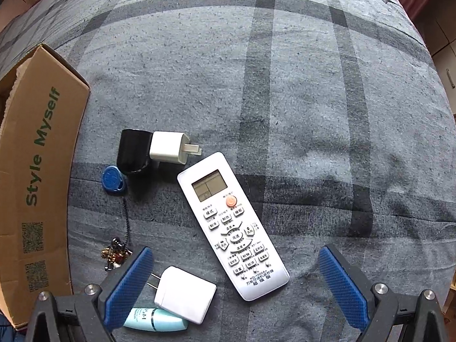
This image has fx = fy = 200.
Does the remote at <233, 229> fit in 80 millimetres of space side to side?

Yes.

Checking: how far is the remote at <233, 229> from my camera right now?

About 169 millimetres.

